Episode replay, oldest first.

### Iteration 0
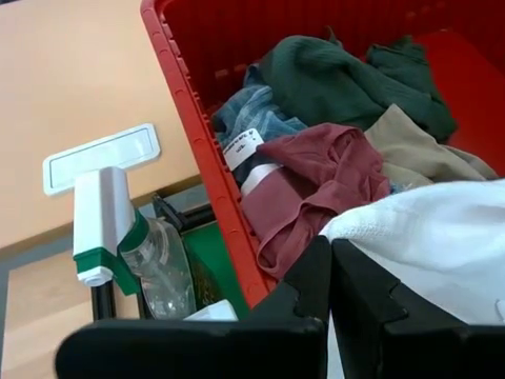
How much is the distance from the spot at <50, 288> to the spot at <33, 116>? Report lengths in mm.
312 mm.

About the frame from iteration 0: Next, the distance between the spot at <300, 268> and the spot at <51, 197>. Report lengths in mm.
541 mm.


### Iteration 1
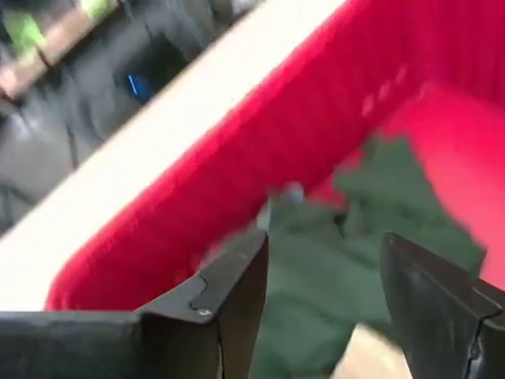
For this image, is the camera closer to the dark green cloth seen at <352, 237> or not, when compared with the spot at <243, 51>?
Yep.

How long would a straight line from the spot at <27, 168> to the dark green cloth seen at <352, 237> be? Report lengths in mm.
2427 mm.

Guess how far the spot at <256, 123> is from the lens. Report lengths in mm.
376 mm.

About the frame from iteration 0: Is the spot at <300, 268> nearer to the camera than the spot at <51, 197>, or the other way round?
The spot at <300, 268>.

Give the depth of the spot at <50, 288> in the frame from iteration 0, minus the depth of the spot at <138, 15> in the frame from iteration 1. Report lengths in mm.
-1590 mm.


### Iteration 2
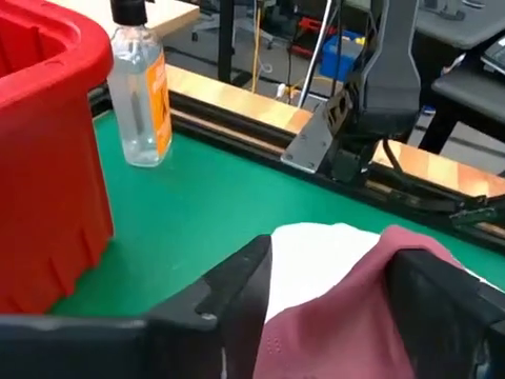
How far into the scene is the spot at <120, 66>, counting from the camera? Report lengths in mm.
350 mm.


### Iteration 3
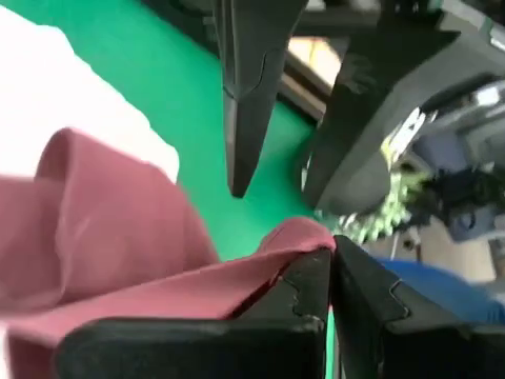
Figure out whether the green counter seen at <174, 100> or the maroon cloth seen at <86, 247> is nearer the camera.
The maroon cloth.

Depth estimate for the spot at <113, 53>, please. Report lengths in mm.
284 mm.

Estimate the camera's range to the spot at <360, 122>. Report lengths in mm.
124 mm.

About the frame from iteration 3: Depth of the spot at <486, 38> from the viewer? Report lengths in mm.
101 mm.


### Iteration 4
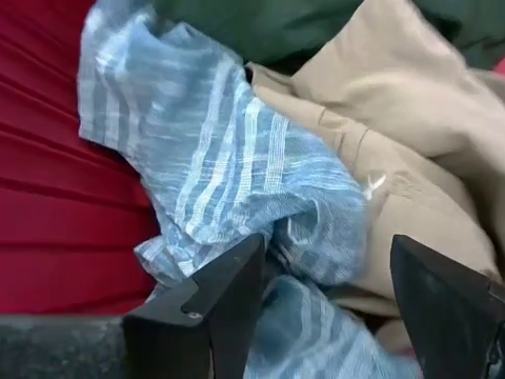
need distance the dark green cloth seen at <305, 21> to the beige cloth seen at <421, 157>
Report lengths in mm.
106 mm.


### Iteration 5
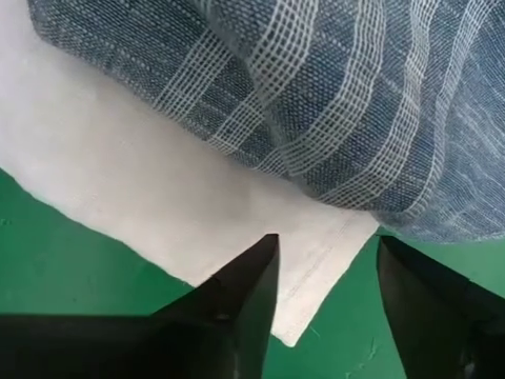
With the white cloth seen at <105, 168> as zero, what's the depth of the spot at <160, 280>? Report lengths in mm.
21 mm.

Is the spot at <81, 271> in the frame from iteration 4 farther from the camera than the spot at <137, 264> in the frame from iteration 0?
Nope.

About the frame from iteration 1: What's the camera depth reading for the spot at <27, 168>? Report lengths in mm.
2271 mm.

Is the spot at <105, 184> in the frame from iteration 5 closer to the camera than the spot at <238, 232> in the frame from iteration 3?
Yep.

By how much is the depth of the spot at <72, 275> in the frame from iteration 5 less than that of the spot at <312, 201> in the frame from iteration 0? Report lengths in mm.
111 mm.

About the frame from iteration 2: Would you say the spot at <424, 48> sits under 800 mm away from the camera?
Yep.

